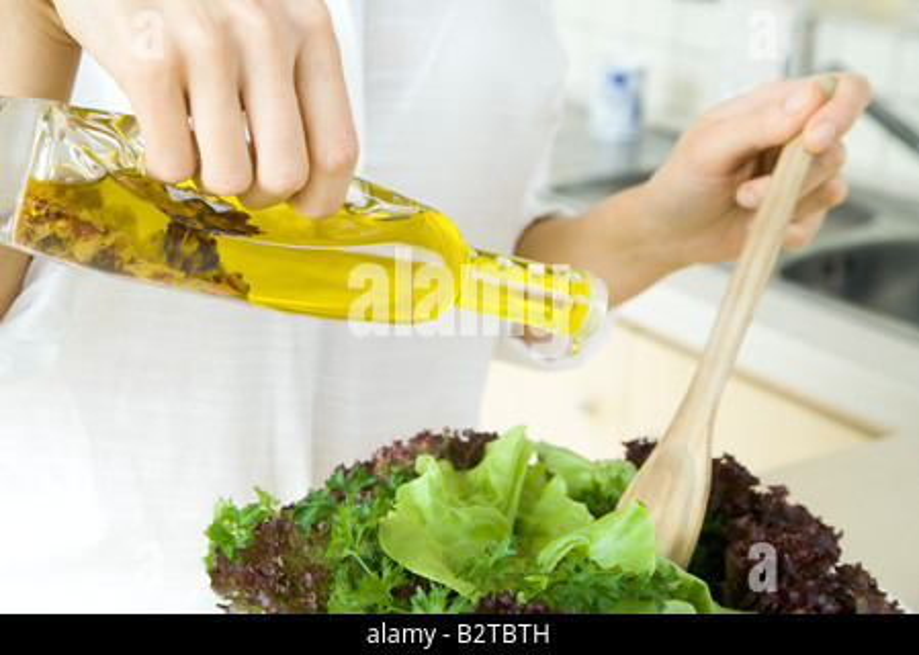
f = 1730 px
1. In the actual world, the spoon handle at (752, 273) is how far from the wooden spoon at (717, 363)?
5.0 cm
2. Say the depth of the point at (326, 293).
64.5 cm
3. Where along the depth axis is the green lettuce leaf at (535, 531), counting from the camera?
69.1 cm
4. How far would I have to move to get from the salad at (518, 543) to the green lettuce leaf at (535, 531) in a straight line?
1.3 cm
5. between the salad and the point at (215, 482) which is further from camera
the point at (215, 482)
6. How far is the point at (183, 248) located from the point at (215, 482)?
30.3 cm
